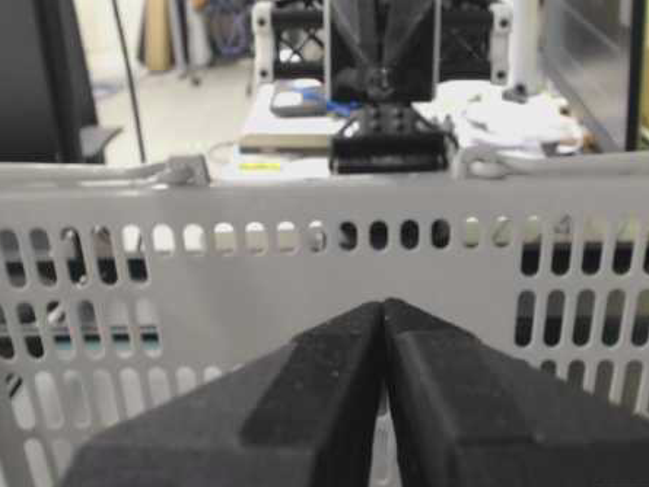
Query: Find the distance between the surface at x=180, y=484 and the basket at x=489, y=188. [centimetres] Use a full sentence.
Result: The distance separating the surface at x=180, y=484 and the basket at x=489, y=188 is roughly 33.1 centimetres.
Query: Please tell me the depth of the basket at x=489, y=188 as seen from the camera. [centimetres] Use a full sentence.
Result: From the lens, the basket at x=489, y=188 is about 40.0 centimetres away.
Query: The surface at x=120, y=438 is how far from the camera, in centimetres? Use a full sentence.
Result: The range from the camera to the surface at x=120, y=438 is 9.0 centimetres.
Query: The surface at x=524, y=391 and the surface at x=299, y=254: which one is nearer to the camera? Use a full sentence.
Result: Of the surface at x=524, y=391 and the surface at x=299, y=254, the camera is closer to the surface at x=524, y=391.
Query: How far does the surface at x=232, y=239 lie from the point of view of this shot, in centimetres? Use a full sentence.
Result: From where the picture was taken, the surface at x=232, y=239 is about 41.1 centimetres away.
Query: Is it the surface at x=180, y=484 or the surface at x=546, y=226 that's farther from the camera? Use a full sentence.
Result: When the surface at x=180, y=484 and the surface at x=546, y=226 are compared by camera distance, the farther is the surface at x=546, y=226.
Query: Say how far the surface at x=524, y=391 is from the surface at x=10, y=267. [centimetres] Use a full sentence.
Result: The distance separating the surface at x=524, y=391 and the surface at x=10, y=267 is roughly 35.3 centimetres.
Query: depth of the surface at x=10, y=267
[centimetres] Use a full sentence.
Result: The camera sees the surface at x=10, y=267 at a depth of 41.7 centimetres.
